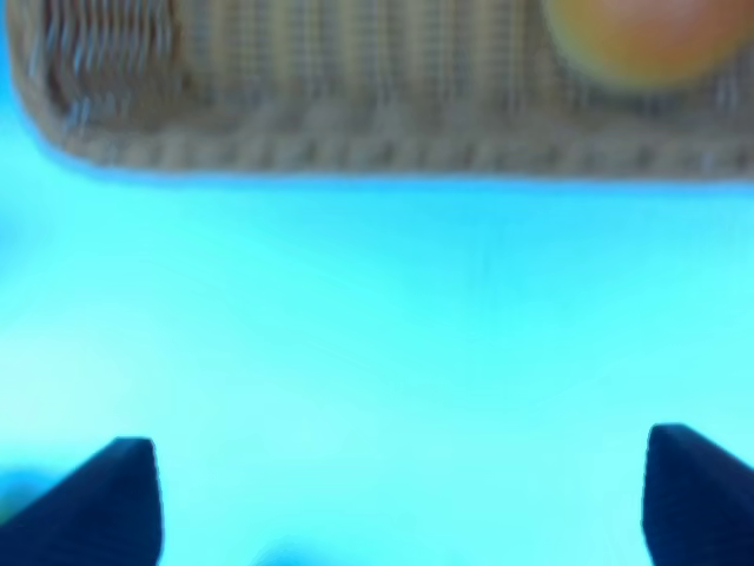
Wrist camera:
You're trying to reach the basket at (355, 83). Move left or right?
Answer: Left
